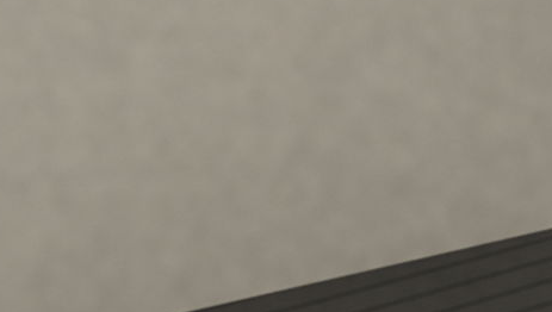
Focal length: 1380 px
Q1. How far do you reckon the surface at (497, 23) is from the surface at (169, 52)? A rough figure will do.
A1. 140 mm.

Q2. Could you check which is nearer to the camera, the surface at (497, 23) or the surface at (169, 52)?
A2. The surface at (169, 52).

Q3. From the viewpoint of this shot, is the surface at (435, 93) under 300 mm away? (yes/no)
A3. No.

